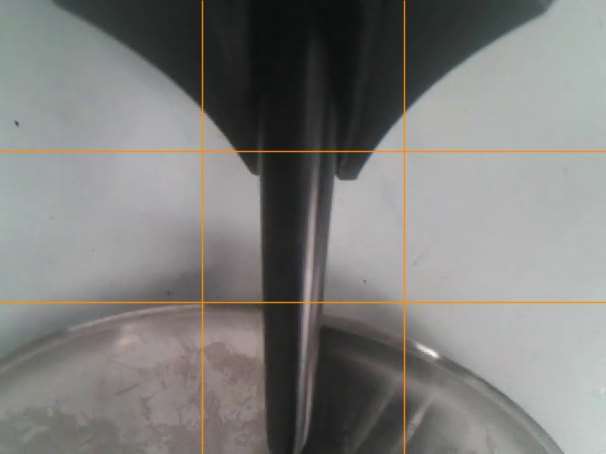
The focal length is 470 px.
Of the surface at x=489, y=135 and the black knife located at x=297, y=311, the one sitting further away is the surface at x=489, y=135.
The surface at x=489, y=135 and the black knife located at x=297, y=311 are 8.7 cm apart.
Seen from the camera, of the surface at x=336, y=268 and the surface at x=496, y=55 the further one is the surface at x=336, y=268.
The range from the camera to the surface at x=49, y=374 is 16.5 cm.
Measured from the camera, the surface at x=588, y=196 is 15.8 cm away.
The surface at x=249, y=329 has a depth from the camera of 16.5 cm.
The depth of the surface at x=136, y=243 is 15.4 cm.
